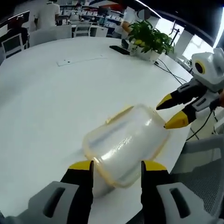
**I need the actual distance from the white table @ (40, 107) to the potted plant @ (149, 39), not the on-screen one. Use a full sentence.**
Measured point to point, the white table @ (40, 107) and the potted plant @ (149, 39) are 750 millimeters apart.

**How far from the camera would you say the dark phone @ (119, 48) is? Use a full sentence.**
In this image, the depth of the dark phone @ (119, 48) is roughly 671 millimeters.

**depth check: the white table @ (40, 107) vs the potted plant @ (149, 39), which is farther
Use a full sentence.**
For the white table @ (40, 107) versus the potted plant @ (149, 39), the deeper object is the potted plant.

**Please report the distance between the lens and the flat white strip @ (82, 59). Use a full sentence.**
Relative to the camera, the flat white strip @ (82, 59) sits at a depth of 431 millimeters.

